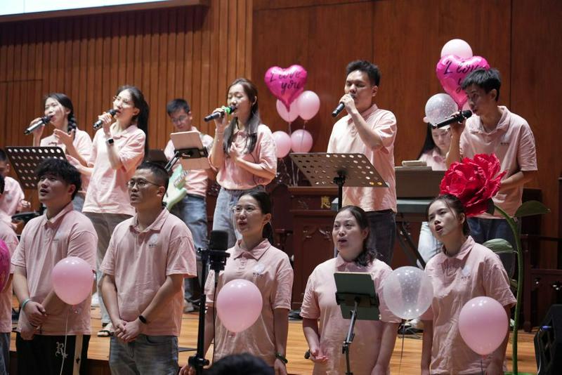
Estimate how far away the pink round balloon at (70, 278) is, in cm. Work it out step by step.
Opposite edges: (73, 256), (73, 305)
Real span ≈ 22.0 cm
Span in pixels = 305 - 256 = 49 px
Focal length ≈ 1540 px
Depth = focal length * real span / span in pixels = 1540 * 22.0 / 49 = 691.4 cm
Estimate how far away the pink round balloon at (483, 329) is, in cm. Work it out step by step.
Opposite edges: (483, 296), (483, 355)
Real span ≈ 22.0 cm
Span in pixels = 355 - 296 = 59 px
Depth = focal length * real span / span in pixels = 1540 * 22.0 / 59 = 574.2 cm
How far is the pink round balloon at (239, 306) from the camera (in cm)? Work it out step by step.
Opposite edges: (239, 279), (239, 332)
Real span ≈ 21.6 cm
Span in pixels = 332 - 279 = 53 px
Depth = focal length * real span / span in pixels = 1540 * 21.6 / 53 = 627.6 cm
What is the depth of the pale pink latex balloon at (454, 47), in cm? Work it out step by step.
Opposite edges: (440, 50), (472, 52)
Real span ≈ 23.4 cm
Span in pixels = sqrt((472 - 440)^2 + (52 - 50)^2) = 32 px
Depth = focal length * real span / span in pixels = 1540 * 23.4 / 32 = 1126.1 cm
